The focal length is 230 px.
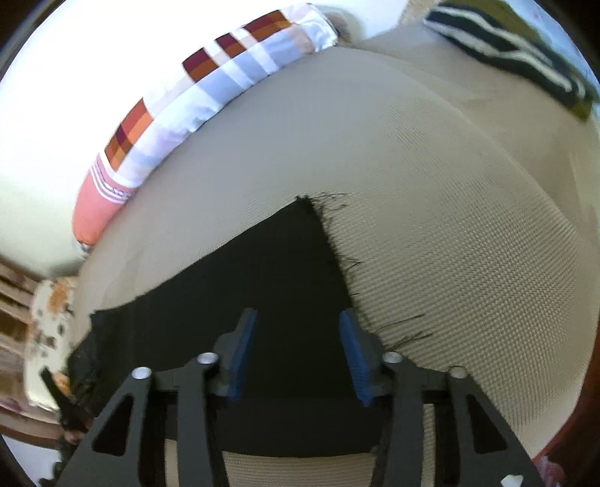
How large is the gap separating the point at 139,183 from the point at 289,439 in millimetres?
581

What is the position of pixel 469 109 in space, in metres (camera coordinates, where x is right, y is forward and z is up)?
(0.175, 0.152, 0.149)

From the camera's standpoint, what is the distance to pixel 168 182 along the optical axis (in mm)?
368

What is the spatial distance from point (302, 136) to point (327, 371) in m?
0.229

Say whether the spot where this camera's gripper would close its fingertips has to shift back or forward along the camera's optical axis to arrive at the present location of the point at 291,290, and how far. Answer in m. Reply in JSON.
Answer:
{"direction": "forward", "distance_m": 0.040}

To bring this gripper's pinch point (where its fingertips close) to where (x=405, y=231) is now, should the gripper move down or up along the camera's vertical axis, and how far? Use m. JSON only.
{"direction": "up", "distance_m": 0.053}

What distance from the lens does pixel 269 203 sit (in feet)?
0.712

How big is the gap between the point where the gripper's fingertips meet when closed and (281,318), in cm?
3.9

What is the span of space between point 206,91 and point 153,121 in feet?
0.386

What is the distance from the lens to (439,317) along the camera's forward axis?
0.119m

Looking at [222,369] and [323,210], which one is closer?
[222,369]

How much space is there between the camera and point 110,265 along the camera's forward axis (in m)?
0.404

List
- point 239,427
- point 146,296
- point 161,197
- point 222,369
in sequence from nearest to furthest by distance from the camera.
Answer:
point 222,369, point 239,427, point 146,296, point 161,197

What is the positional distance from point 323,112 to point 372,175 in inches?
4.85

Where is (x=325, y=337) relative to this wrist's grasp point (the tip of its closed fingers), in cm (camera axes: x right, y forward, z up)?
(1.7, 1.6, -1.8)

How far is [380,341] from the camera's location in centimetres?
8.9

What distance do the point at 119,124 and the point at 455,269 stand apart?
24.00 inches

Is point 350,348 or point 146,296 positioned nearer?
point 350,348

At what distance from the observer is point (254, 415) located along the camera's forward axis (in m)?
0.144

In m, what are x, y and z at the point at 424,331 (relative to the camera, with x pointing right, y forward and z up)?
(0.077, 0.121, -0.047)

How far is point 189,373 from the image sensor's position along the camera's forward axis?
2.66 inches

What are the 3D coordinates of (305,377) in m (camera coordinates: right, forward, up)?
(0.004, 0.140, -0.082)

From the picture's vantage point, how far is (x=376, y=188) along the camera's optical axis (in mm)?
169

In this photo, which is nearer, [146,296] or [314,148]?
[314,148]

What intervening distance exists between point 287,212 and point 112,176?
48.7cm

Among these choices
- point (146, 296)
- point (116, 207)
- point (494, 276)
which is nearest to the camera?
point (494, 276)

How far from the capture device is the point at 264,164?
245mm
